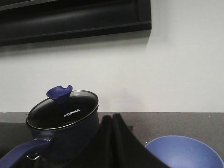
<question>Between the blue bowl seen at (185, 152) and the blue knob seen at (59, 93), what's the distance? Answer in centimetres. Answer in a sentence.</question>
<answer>The vector from the blue bowl seen at (185, 152) to the blue knob seen at (59, 93) has a length of 32.0 centimetres.</answer>
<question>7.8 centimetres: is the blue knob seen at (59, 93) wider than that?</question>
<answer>no</answer>
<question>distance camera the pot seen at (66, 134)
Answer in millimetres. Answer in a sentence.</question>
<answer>The estimated depth of the pot seen at (66, 134) from the camera is 356 millimetres.</answer>
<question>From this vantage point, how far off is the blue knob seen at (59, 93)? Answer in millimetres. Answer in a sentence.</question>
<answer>In camera coordinates, the blue knob seen at (59, 93) has a depth of 412 millimetres.</answer>
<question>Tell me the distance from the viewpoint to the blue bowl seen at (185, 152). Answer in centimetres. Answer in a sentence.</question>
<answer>From the viewpoint of this photo, the blue bowl seen at (185, 152) is 38.7 centimetres away.</answer>
